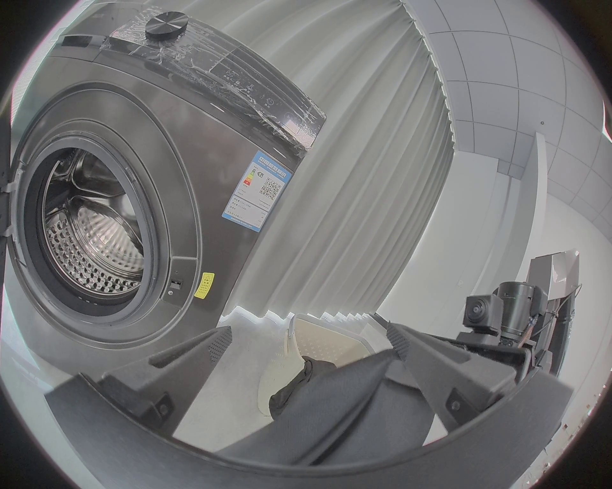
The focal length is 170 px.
How far is pixel [313, 336] from me, looking through this camera? That's 62.6 cm.
Need depth of pixel [233, 322] from the camera. Its depth is about 81.3 cm.
depth from camera for pixel [324, 304] Looks like 130.9 cm.
What distance separates pixel [382, 200] from pixel [390, 191]? I'd say 10.3 cm.
Please report the distance between the lens and pixel [382, 200]. I'd say 116.9 cm.
In three-dimensional space, how far apart are pixel [324, 304] and pixel [408, 152]? approx 142.9 cm
What depth does the camera see pixel [206, 262] at? I'd estimate 23.6 cm.
What's the camera depth reading for pixel [390, 191]? 116.2 cm.
